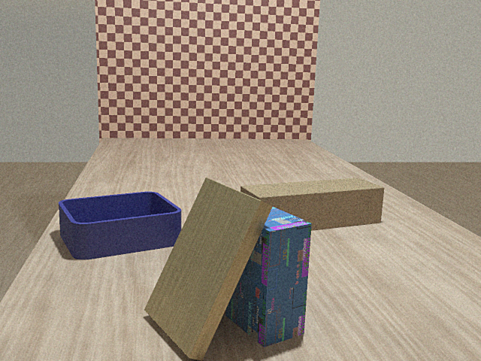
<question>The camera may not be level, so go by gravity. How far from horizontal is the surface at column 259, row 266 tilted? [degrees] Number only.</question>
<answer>90</answer>
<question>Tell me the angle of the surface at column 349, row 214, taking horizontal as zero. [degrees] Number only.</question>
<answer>90</answer>
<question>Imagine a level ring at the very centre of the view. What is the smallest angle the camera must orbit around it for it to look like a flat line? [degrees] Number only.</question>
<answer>14</answer>
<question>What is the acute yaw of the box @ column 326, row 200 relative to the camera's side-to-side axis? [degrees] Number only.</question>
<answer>23</answer>
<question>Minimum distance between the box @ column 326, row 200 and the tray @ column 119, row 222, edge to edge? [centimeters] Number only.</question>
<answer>11.0</answer>
